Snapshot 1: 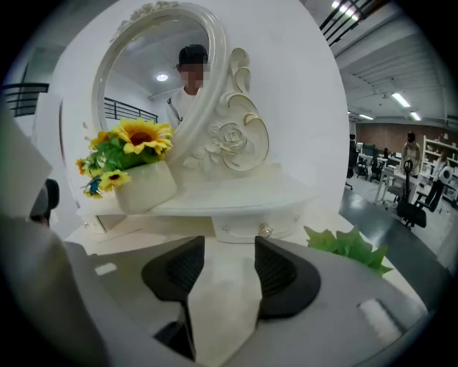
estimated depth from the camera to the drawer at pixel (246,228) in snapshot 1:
175 mm.
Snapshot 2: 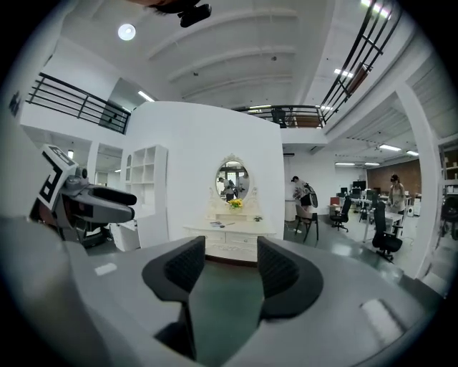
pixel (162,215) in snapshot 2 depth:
1675 mm.
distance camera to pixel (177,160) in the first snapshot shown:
246 mm.
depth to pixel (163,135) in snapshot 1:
150 mm.
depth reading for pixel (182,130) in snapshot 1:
215 mm.
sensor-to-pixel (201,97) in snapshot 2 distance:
4312 mm.
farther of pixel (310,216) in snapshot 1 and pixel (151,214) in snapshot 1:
Pixel (310,216) in snapshot 1.
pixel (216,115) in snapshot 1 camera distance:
215 mm.
